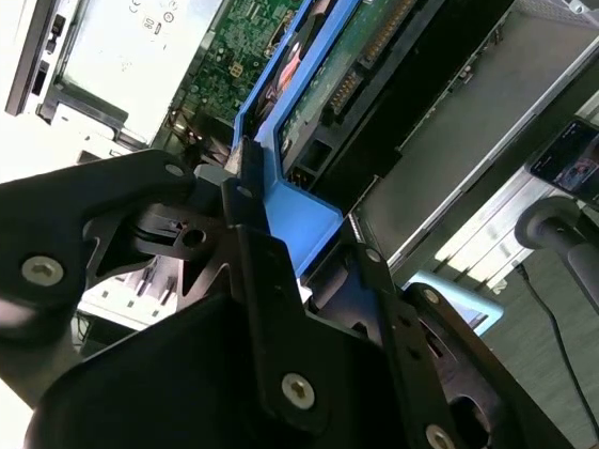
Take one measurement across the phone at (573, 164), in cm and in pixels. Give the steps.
Real size ≈ 8.1 cm
Edge pixels: (561, 189), (594, 126)
Size in pixels = √((594 − 561)² + (189 − 126)²) = 71 px
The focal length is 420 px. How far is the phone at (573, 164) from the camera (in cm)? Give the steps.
Depth = focal length × real size ÷ size in pixels = 420 × 8.1 ÷ 71 = 47.9 cm
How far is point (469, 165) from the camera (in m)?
0.344
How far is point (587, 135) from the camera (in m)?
0.485
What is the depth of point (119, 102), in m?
0.313
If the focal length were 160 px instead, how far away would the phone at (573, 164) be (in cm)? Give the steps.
Depth = focal length × real size ÷ size in pixels = 160 × 8.1 ÷ 71 = 18.3 cm
